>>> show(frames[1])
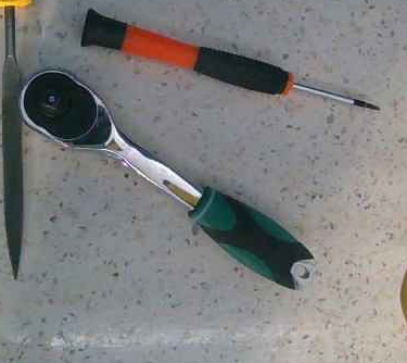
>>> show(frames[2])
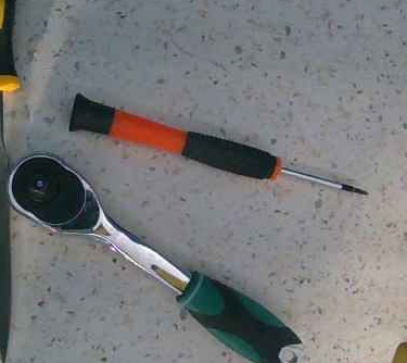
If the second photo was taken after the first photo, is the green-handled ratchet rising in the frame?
No.

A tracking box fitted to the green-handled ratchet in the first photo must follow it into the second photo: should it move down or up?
Down.

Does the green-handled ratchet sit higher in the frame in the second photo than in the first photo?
No.

